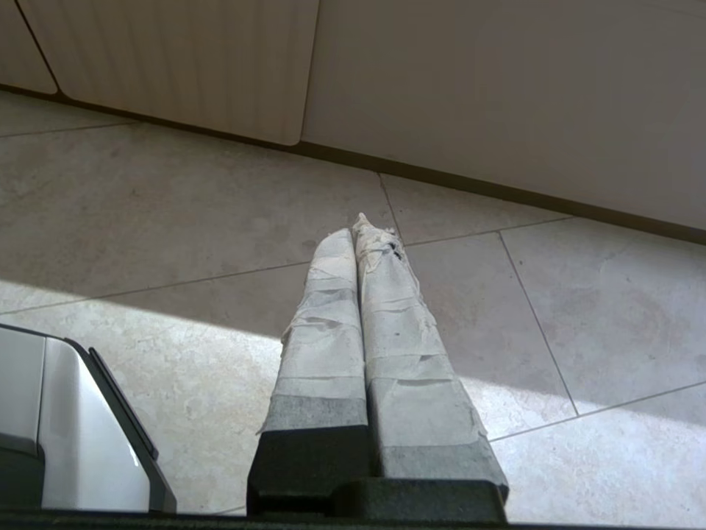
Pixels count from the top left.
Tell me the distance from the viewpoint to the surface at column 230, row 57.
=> 26.4 in
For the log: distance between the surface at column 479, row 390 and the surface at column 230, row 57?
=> 24.9 in
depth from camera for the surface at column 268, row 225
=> 32.0 in
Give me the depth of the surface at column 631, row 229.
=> 37.8 in
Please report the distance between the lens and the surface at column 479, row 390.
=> 30.2 in
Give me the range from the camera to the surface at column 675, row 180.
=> 32.4 in
